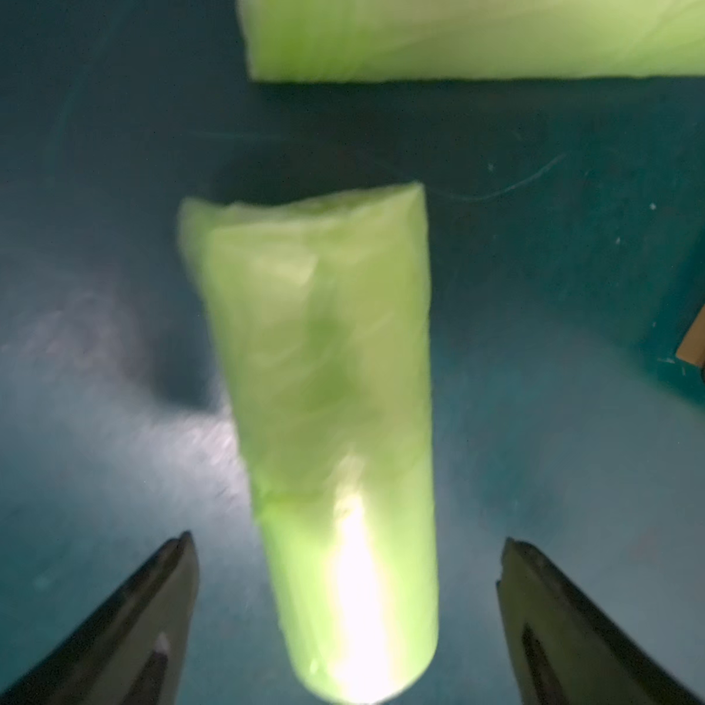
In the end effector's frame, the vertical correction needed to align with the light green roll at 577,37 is 10.3 centimeters up.
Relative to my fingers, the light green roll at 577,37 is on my right.
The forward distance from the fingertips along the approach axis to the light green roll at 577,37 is 3.4 centimeters.
